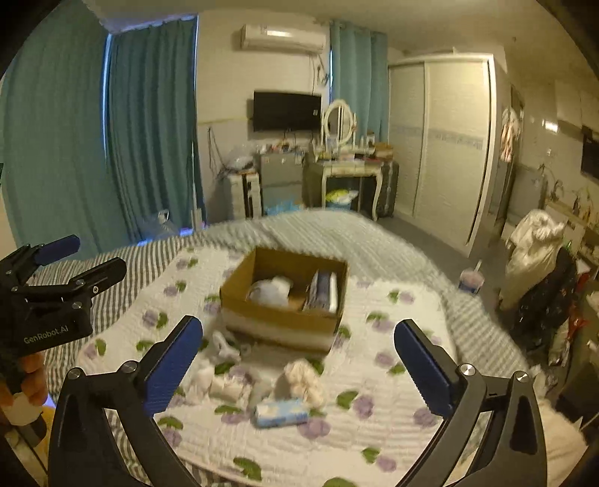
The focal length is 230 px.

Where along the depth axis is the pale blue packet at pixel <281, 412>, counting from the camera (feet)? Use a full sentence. Measured from the camera, the pale blue packet at pixel <281, 412> is 0.9 feet away.
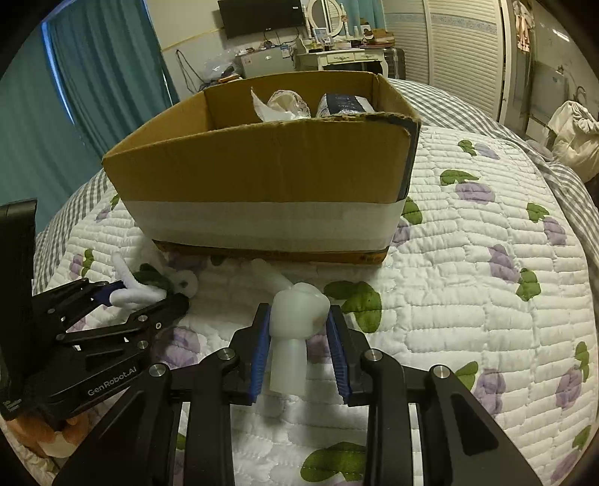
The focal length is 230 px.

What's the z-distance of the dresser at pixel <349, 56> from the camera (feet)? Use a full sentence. The dresser at pixel <349, 56> appears at a camera distance of 4.6 feet.
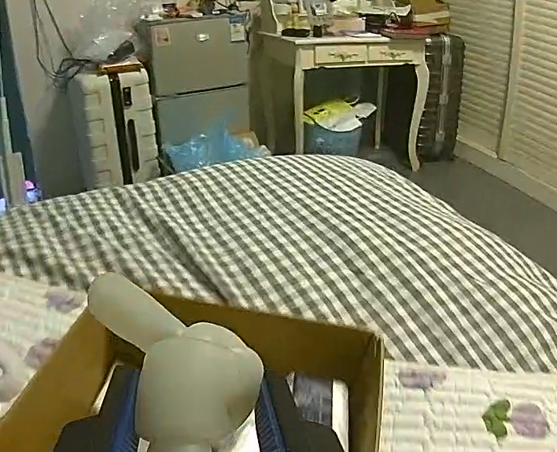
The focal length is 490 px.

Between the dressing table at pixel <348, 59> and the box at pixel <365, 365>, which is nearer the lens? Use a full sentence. For the box at pixel <365, 365> versus the dressing table at pixel <348, 59>, closer to the camera is the box.
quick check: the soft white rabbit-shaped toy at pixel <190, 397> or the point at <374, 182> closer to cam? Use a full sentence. Of the two, the soft white rabbit-shaped toy at pixel <190, 397> and the point at <374, 182>, the one nearest the camera is the soft white rabbit-shaped toy at pixel <190, 397>.
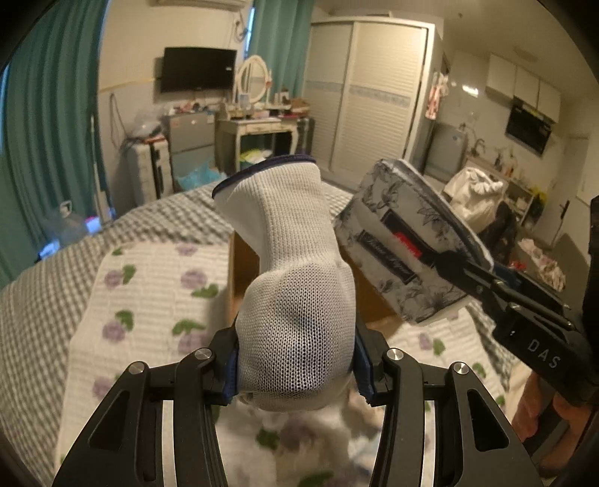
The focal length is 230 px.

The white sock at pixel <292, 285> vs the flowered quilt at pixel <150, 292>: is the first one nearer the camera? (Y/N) Y
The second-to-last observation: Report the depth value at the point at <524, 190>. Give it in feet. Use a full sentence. Looking through the camera, the point at <524, 190> is about 7.5 feet away.
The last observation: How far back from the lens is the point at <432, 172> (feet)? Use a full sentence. The point at <432, 172> appears at a camera distance of 8.9 feet.
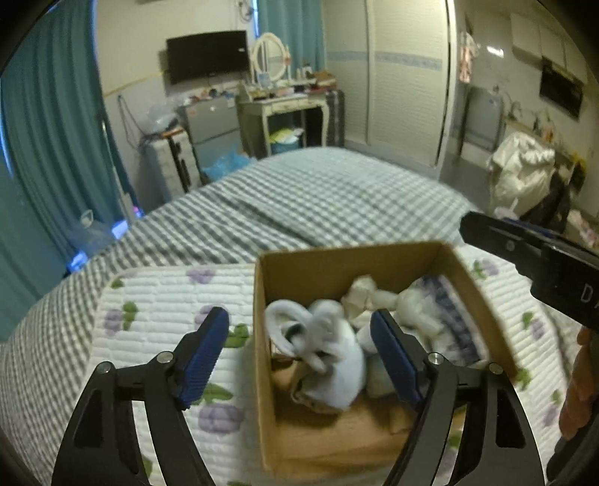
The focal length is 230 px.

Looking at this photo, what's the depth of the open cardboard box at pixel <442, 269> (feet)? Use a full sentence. The distance between the lens and the open cardboard box at pixel <442, 269> is 0.8 feet.
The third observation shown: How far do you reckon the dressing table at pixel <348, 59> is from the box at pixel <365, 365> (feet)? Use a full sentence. The distance from the dressing table at pixel <348, 59> to the box at pixel <365, 365> is 6.2 feet.
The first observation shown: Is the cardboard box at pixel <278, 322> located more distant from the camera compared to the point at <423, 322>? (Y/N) N
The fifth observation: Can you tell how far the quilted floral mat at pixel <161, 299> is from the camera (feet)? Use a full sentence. Seen from the camera, the quilted floral mat at pixel <161, 299> lies at a depth of 0.9 feet.
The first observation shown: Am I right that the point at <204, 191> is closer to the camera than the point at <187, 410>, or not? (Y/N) N
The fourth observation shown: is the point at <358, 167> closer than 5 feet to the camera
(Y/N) N
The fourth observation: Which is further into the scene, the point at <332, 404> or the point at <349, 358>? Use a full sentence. Depth comparison of the point at <332, 404> and the point at <349, 358>: the farther is the point at <332, 404>.
